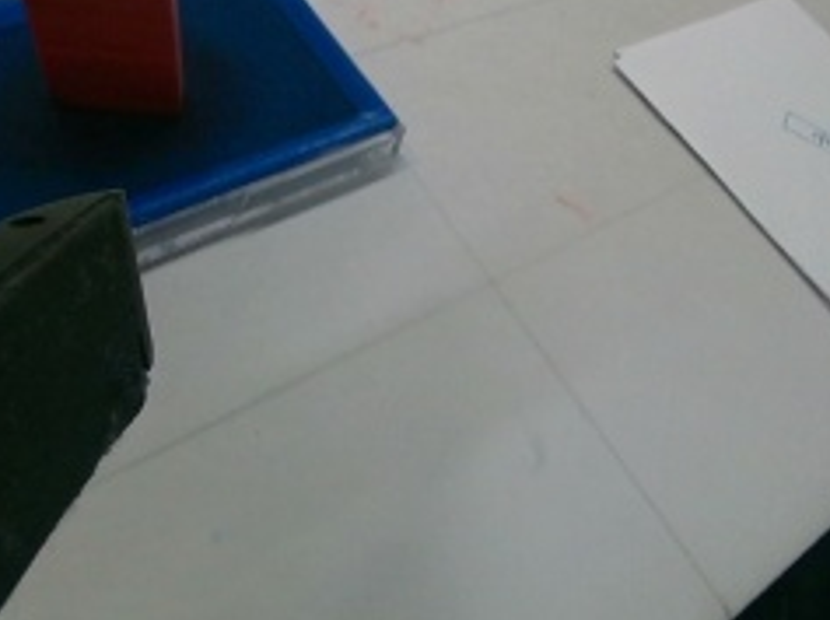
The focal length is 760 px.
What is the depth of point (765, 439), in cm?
21.7
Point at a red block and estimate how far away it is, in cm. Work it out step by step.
Location: (99, 22)
Opposite edges: (29, 26), (180, 26)
Apparent span = 180 − 29 = 151 px
True span ≈ 3.5 cm
Depth = focal length × true span / apparent span = 760 × 3.5 / 151 = 17.6 cm
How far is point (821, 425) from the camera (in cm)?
22.4
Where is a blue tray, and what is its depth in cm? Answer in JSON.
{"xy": [306, 96], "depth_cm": 21.9}
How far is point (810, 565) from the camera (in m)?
0.21
